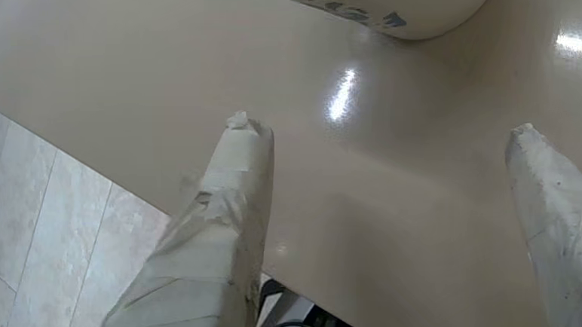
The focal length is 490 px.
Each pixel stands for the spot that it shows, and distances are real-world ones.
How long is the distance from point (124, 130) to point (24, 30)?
0.379ft

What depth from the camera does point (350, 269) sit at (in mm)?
169

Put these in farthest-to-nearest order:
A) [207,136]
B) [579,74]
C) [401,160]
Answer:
[207,136]
[401,160]
[579,74]

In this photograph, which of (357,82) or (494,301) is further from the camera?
(357,82)

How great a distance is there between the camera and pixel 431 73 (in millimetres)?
157

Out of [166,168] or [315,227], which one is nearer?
[315,227]

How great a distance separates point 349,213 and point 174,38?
120 millimetres

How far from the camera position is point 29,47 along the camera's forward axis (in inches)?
11.98

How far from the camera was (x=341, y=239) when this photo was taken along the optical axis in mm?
172

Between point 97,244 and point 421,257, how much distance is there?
1.556 m

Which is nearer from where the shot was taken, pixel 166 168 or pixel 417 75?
pixel 417 75

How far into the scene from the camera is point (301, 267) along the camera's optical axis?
18.0 centimetres

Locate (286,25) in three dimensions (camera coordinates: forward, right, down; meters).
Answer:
(0.195, -0.001, -0.054)

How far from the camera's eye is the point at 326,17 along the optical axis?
18.4cm

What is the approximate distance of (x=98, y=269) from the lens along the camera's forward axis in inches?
61.53

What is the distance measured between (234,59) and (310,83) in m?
0.041

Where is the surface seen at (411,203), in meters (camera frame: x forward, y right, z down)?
(0.157, 0.040, 0.013)

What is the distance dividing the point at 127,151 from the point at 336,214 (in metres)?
0.119

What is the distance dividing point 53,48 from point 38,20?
0.026 metres

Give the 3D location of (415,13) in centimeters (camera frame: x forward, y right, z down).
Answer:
(13.7, 3.5, -4.2)

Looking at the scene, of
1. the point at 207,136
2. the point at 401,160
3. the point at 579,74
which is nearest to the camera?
the point at 579,74

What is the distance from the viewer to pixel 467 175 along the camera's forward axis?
0.484ft

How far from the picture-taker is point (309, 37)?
0.616ft
